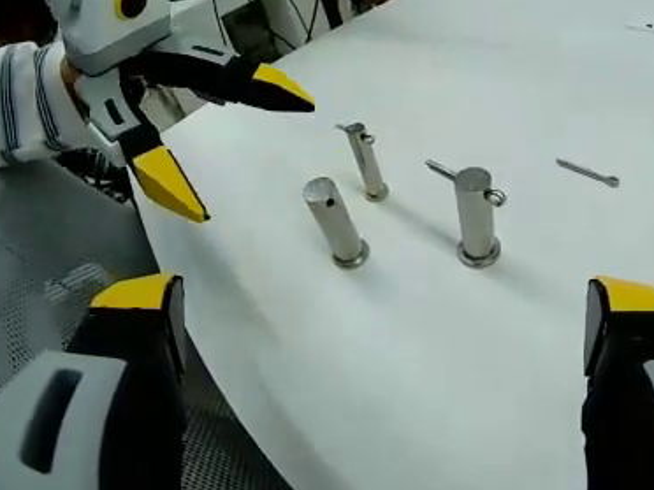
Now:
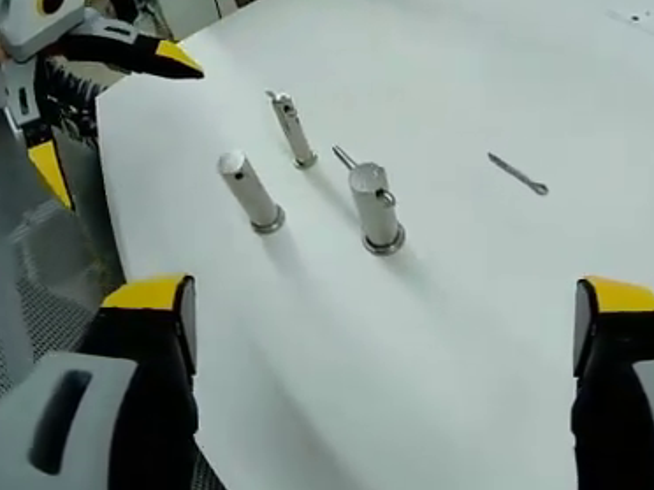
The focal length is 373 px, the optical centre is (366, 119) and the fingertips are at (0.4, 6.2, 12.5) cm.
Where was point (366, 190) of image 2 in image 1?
[473, 192]
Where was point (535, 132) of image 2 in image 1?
[592, 135]
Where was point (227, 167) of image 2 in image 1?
[316, 194]
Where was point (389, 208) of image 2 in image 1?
[495, 210]
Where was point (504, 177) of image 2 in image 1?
[576, 177]
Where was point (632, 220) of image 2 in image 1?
out of view
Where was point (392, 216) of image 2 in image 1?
[491, 225]
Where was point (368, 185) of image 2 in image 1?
[475, 187]
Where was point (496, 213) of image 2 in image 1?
[579, 210]
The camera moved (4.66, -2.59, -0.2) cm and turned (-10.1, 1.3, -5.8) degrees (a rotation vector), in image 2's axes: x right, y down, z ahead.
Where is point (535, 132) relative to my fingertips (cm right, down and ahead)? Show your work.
In image 1: (592, 135)
Lens distortion: too large to triangulate
Depth ≈ 27.2 cm
Right of the camera ≈ 13.3 cm
Down from the camera ≈ 1.0 cm
From the fingertips = (right, down, depth) - fingertips = (13.3, 1.0, 27.2) - (0.4, 6.2, 12.5) = (12.9, -5.2, 14.7) cm
If I closed now, would that point be between the fingertips? no
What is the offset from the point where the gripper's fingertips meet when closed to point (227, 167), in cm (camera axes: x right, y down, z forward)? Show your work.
In image 1: (316, 194)
Lens distortion: too large to triangulate
Depth ≈ 20.7 cm
Right of the camera ≈ -8.1 cm
Down from the camera ≈ 2.8 cm
From the fingertips = (right, down, depth) - fingertips = (-8.1, 2.8, 20.7) - (0.4, 6.2, 12.5) = (-8.5, -3.4, 8.2) cm
If I closed now, would that point be between the fingertips? no
